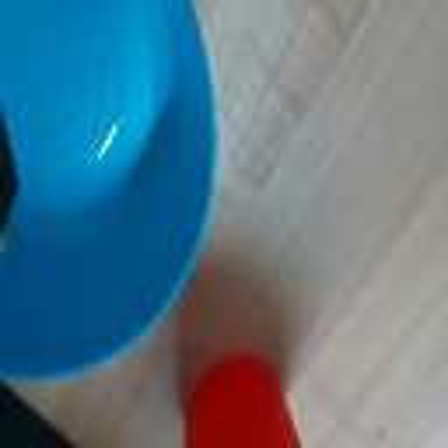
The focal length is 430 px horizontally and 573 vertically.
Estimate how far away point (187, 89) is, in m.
0.149
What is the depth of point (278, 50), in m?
0.170
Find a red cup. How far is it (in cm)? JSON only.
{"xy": [243, 407], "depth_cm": 18.8}
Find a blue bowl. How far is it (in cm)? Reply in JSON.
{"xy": [96, 166], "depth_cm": 17.5}
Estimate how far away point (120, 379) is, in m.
0.212
